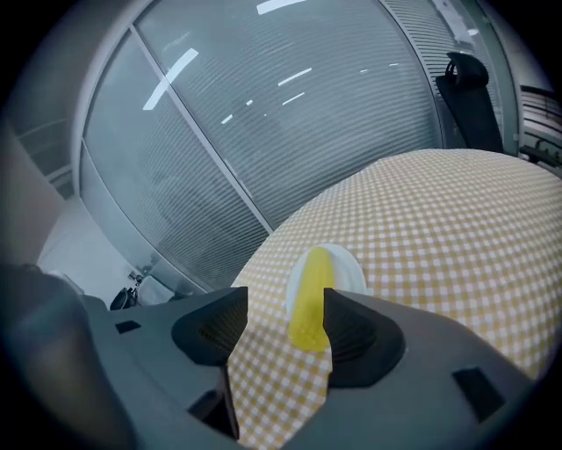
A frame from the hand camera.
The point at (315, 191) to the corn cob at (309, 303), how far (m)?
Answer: 0.522 meters
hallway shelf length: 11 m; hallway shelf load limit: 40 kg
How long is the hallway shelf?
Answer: 11 m
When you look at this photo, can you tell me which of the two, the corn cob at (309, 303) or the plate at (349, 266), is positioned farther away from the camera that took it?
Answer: the plate
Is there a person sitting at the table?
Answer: No, nobody is there.
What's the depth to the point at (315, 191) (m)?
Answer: 0.596 meters
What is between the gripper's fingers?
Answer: A yellow corn cob
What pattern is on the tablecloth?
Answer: It has a yellow and white checked pattern.
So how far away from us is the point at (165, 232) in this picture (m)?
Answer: 0.795 meters
